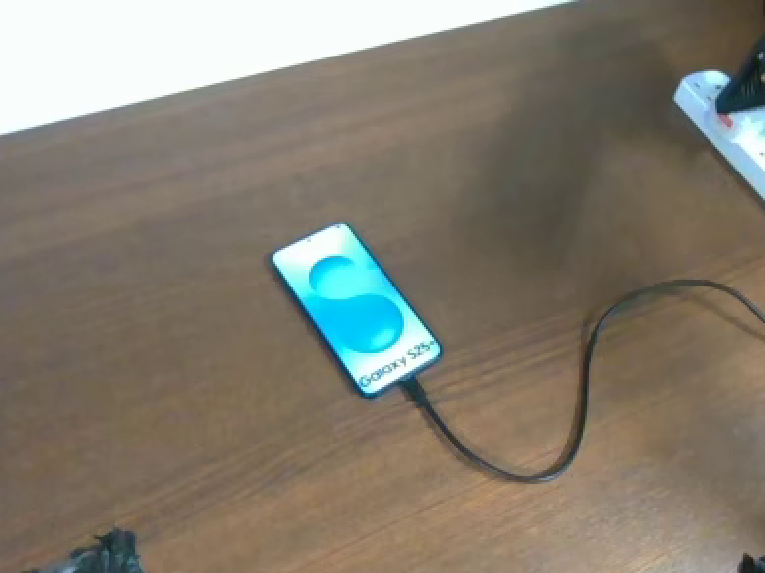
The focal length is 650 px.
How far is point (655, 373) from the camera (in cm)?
53.7
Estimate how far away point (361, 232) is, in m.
0.574
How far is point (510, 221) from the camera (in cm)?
60.0
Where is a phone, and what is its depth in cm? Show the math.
Position in the image: (375, 334)
Edges: (320, 331), (392, 281)
Span in pixels = √((392 - 320)² + (331 - 281)²) = 88 px
Real span ≈ 7.4 cm
Depth = focal length × real span / span in pixels = 650 × 7.4 / 88 = 54.7 cm
